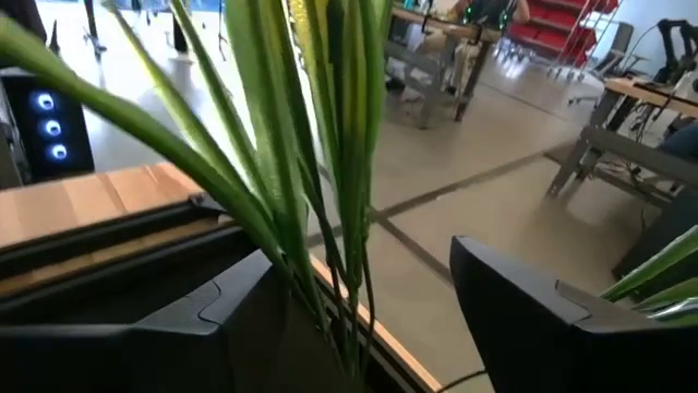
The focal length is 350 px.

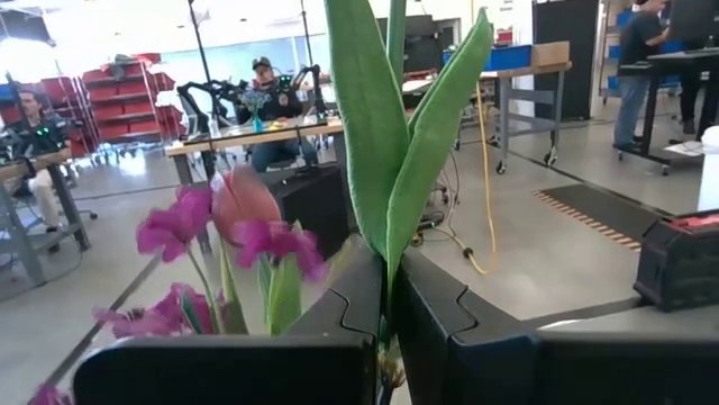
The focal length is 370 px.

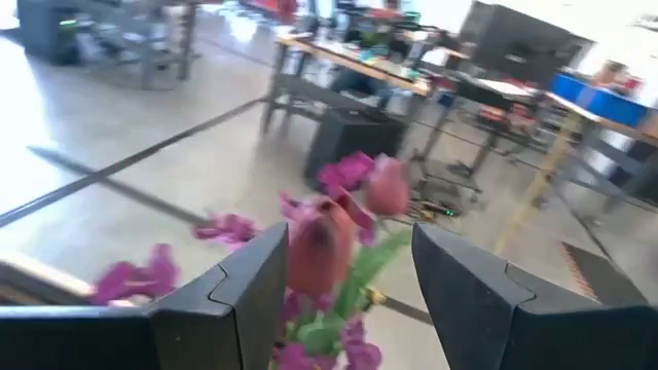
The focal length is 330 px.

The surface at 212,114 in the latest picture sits 113.2 inches from the camera.
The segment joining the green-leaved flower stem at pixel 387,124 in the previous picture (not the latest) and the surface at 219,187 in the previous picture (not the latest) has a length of 4.9 inches.
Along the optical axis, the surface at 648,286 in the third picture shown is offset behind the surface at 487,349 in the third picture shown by 99.5 inches.
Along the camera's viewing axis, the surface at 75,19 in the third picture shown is 108.0 inches out.
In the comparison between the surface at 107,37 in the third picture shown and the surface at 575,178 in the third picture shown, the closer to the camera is the surface at 107,37 in the third picture shown.
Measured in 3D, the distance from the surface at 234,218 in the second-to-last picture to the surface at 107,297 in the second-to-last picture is 103.8 inches.
